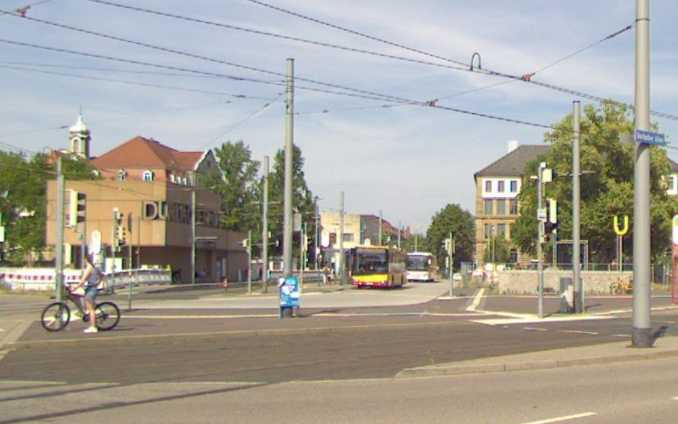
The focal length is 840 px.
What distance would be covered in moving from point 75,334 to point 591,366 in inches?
418

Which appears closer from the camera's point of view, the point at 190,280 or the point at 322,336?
the point at 322,336

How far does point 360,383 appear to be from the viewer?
34.8 feet

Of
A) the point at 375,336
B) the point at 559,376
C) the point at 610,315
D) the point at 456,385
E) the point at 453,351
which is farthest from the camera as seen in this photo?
the point at 610,315

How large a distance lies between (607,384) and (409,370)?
288cm

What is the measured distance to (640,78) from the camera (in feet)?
50.0

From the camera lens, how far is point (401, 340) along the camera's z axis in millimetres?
16829

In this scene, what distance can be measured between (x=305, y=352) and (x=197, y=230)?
5496cm

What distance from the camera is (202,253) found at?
78.0 m

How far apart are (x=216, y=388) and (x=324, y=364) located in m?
2.80

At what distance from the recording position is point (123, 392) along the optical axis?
10622mm

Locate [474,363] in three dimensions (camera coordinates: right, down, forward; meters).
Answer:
(2.02, 2.16, 12.36)

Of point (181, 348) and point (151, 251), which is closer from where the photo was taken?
point (181, 348)

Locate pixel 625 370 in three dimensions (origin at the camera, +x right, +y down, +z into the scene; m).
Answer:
(3.94, 2.10, 11.18)

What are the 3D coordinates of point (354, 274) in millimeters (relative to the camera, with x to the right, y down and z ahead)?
(1176, 4160, 58814)

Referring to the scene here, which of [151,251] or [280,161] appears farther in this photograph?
[151,251]

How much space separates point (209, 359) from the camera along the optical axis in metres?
13.9

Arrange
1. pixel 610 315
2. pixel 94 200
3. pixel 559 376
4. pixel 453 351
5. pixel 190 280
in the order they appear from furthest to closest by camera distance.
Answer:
pixel 94 200 → pixel 190 280 → pixel 610 315 → pixel 453 351 → pixel 559 376

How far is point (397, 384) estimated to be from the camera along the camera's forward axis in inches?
405

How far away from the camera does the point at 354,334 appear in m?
18.6

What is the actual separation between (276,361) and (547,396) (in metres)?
5.34

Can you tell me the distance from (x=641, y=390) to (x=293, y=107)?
18644 mm

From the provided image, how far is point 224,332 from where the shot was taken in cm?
1908
